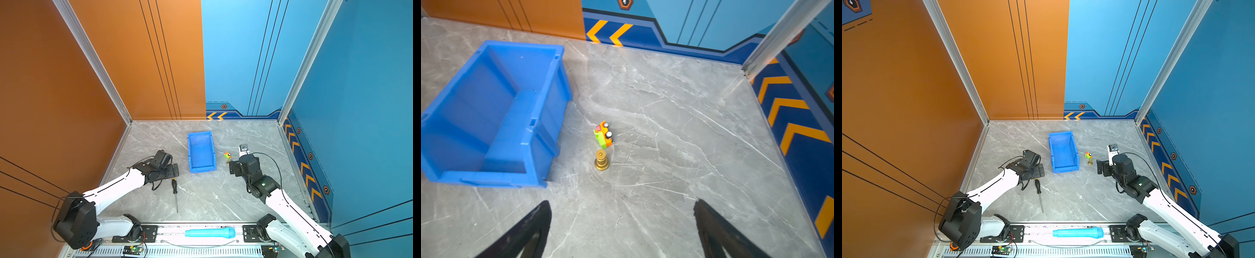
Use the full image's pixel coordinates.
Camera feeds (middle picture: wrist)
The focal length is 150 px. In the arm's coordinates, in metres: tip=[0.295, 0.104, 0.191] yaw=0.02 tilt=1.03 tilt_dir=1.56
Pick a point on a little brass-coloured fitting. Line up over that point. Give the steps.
Little brass-coloured fitting: pixel (602, 161)
Spot straight below the gripper: (616, 216)
Error right in the image ≈ -0.028 m
Error up in the image ≈ 0.079 m
Image right, in the arm's axes = (cos(yaw), sin(yaw)) = (cos(0.02), sin(0.02)) = (1.000, 0.020)
Image up, in the arm's axes = (-sin(yaw), cos(yaw)) = (-0.020, 1.000)
Move = error right * image right + error up * image up = -0.028 * (1.000, 0.020) + 0.079 * (-0.020, 1.000) = (-0.030, 0.078) m
Goal = tip + move = (0.295, 0.104) + (-0.030, 0.078) = (0.265, 0.182) m
Length of the move = sqrt((-0.030)^2 + 0.078^2) = 0.084 m
Lined up already (within 0.02 m)? 0.084 >= 0.02, so no
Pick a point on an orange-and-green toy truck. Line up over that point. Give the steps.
Orange-and-green toy truck: pixel (604, 134)
Spot straight below the gripper: (616, 216)
Error right in the image ≈ -0.028 m
Error up in the image ≈ 0.137 m
Image right, in the arm's axes = (cos(yaw), sin(yaw)) = (cos(0.02), sin(0.02)) = (1.000, 0.020)
Image up, in the arm's axes = (-sin(yaw), cos(yaw)) = (-0.020, 1.000)
Move = error right * image right + error up * image up = -0.028 * (1.000, 0.020) + 0.137 * (-0.020, 1.000) = (-0.031, 0.136) m
Goal = tip + move = (0.295, 0.104) + (-0.031, 0.136) = (0.264, 0.240) m
Length of the move = sqrt((-0.031)^2 + 0.136^2) = 0.139 m
Lined up already (within 0.02 m)? 0.139 >= 0.02, so no
